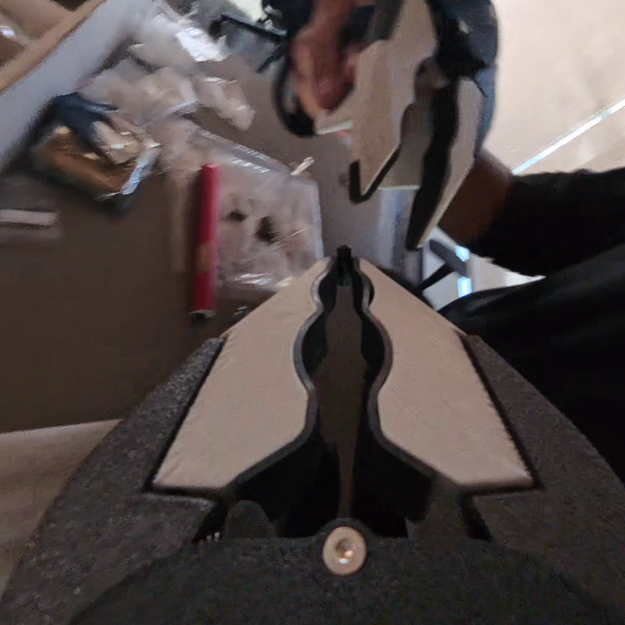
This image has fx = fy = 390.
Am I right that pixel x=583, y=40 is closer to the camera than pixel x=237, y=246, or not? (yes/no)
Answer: no
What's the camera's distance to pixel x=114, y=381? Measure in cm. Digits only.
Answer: 30.6
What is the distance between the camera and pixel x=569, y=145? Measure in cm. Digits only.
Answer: 206.4
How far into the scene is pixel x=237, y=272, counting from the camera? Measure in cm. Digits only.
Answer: 39.8
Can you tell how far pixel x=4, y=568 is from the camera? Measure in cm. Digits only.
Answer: 24.2
